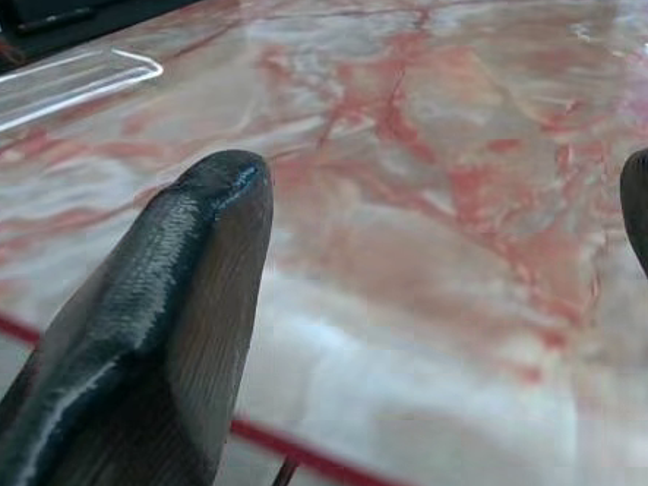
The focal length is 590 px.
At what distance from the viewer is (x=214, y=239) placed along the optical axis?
70mm

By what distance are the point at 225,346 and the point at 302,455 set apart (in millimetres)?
157

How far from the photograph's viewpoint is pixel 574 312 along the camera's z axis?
10.25 inches

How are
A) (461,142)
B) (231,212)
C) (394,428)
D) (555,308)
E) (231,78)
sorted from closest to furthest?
(231,212) → (394,428) → (555,308) → (461,142) → (231,78)

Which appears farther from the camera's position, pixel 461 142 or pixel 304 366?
pixel 461 142

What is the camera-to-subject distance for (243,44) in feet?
2.106

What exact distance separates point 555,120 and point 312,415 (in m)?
0.298

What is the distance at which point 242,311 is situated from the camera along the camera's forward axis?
0.086 metres

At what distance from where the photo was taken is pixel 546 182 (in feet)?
1.152

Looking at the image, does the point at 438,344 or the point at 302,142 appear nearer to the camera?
the point at 438,344

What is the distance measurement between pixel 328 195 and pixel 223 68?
10.93 inches

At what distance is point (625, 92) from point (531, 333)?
294 millimetres

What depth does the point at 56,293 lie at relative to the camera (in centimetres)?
31.1

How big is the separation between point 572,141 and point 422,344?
0.713 feet

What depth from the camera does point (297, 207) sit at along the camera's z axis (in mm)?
353

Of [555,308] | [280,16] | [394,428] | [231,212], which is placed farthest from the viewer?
[280,16]

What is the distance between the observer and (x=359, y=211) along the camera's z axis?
34.3cm

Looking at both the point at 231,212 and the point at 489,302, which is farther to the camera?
the point at 489,302

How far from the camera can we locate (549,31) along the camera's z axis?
1.970ft

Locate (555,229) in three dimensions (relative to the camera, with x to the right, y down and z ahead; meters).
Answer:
(0.124, -0.007, 0.312)

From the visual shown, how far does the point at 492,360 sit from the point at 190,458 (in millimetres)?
194

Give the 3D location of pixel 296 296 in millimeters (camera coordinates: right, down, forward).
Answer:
(-13, 25, 288)

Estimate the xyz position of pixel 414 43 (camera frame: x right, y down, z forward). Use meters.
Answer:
(0.093, -0.207, 0.598)
